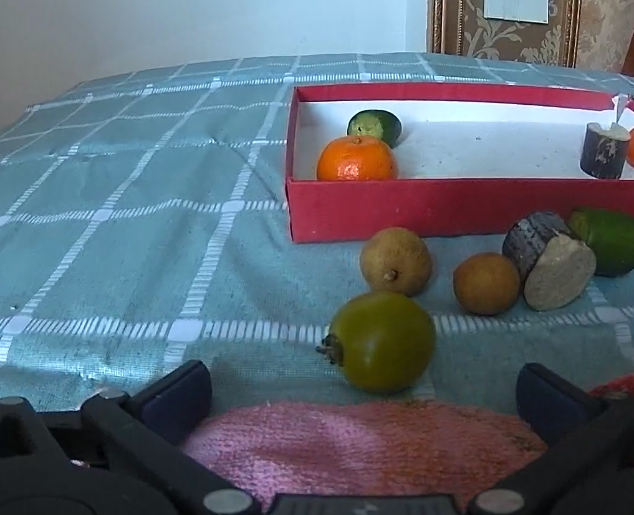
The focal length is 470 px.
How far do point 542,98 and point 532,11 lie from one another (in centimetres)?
66.6

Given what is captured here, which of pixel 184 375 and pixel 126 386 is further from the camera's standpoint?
pixel 126 386

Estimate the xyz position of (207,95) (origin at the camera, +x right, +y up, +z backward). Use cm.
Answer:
(-12.6, 18.2, -49.5)

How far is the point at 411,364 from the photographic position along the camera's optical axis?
0.14 meters

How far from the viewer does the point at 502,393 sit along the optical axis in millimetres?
146

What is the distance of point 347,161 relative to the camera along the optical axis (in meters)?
0.24

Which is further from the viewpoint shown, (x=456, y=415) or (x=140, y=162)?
(x=140, y=162)

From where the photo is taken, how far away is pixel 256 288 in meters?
0.20

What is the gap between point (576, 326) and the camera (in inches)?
6.58

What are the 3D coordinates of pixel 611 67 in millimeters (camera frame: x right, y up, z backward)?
(797, 528, -1011)

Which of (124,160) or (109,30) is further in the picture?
(109,30)

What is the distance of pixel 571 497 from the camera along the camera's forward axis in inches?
2.12

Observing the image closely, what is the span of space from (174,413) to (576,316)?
0.16 m

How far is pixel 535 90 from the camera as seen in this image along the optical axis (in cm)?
36.3

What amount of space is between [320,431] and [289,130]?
0.20 m

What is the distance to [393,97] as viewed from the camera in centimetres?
36.6

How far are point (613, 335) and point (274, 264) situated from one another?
0.15 meters

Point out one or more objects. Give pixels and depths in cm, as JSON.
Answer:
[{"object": "green fruit", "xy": [381, 341], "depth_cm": 13.7}]
